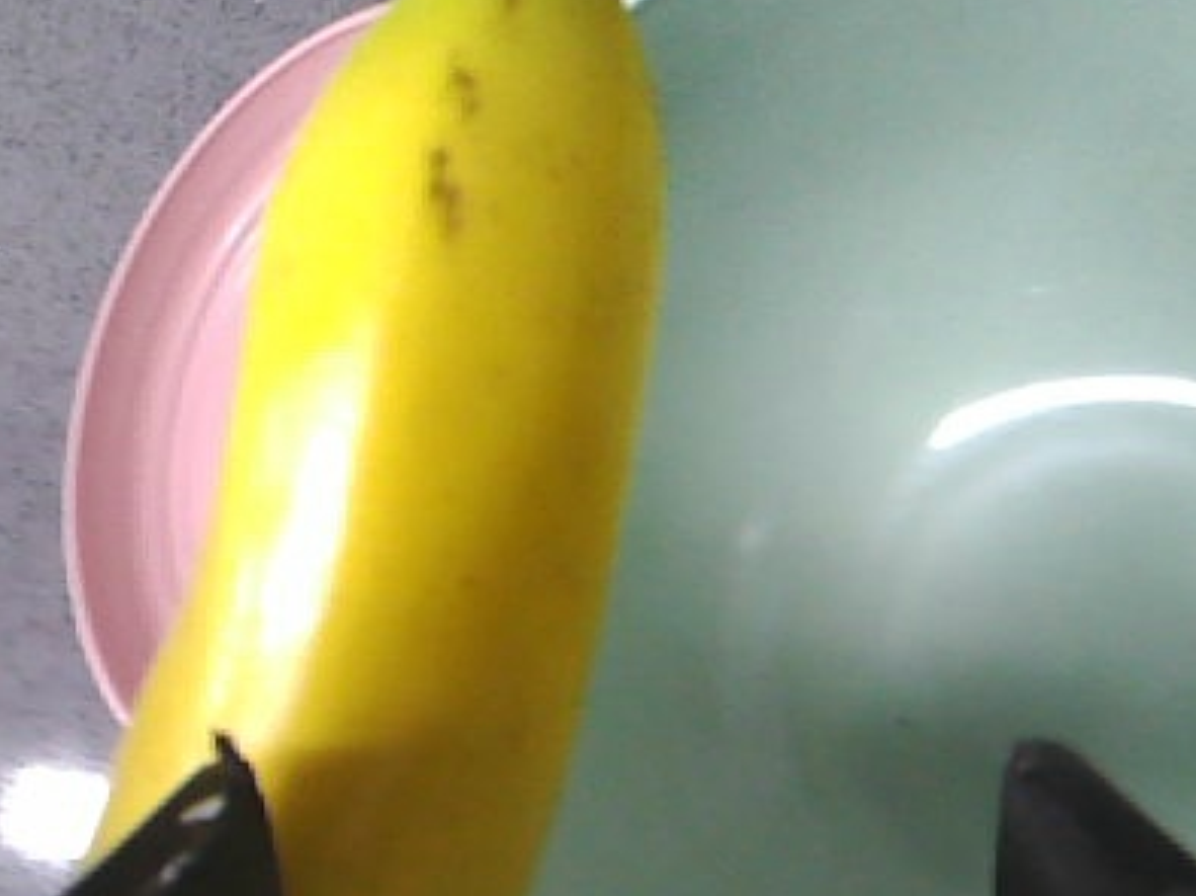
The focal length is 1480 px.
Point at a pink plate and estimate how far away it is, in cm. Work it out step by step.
Position in the image: (159, 362)
Edge pixels: (80, 637), (267, 68)
Size in the image = sqrt((267 - 80)**2 + (637 - 68)**2) = 599 px
Physical size ~ 16.0 cm
Depth = focal length * physical size / size in the image = 1480 * 16.0 / 599 = 39.5 cm
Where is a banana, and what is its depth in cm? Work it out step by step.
Position in the image: (390, 621)
Edge pixels: (214, 510), (600, 616)
Size in the image = sqrt((600 - 214)**2 + (616 - 510)**2) = 400 px
Physical size ~ 3.5 cm
Depth = focal length * physical size / size in the image = 1480 * 3.5 / 400 = 12.9 cm
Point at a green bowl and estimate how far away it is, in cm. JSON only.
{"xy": [1112, 393], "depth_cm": 25.0}
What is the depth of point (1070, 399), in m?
0.254
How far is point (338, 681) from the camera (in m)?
0.119
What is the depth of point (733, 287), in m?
0.263
